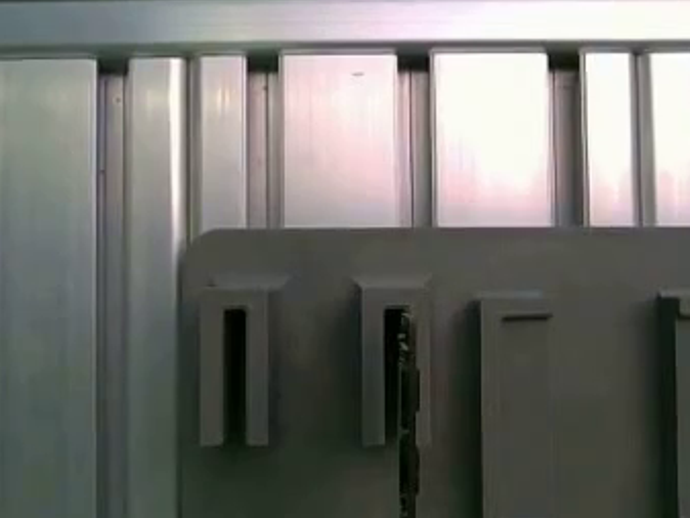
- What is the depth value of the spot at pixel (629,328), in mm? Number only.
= 203
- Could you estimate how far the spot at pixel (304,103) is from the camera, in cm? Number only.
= 21
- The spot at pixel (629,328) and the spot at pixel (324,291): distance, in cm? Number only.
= 8
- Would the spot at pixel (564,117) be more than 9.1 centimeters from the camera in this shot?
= yep
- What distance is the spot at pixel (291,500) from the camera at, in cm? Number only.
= 20
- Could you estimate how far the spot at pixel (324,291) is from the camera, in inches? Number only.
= 8
